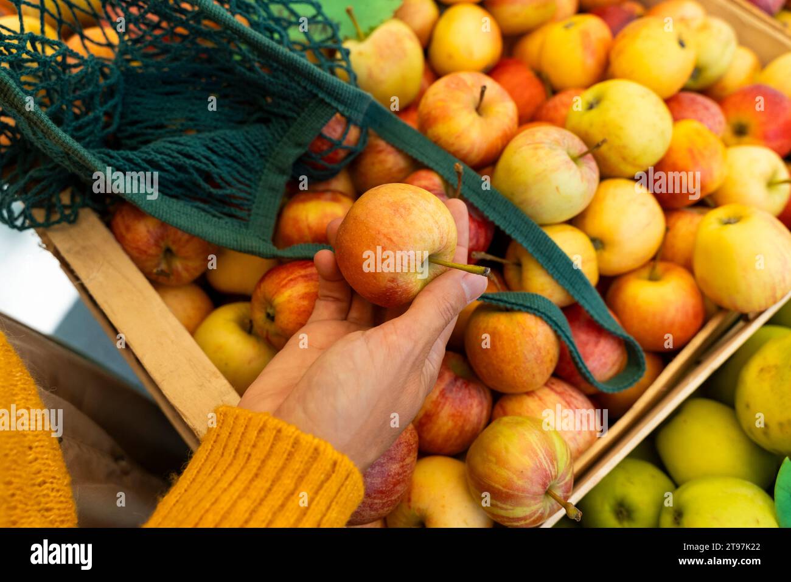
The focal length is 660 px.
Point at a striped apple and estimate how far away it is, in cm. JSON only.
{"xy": [521, 472], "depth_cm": 39.6}
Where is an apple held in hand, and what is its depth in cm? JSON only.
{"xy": [396, 244], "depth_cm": 34.5}
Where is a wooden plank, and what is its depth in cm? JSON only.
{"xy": [142, 326], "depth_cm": 43.3}
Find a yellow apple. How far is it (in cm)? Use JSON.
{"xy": [439, 498], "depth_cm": 43.1}
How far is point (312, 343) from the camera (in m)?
0.38
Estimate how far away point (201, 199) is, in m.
0.46
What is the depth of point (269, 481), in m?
0.32
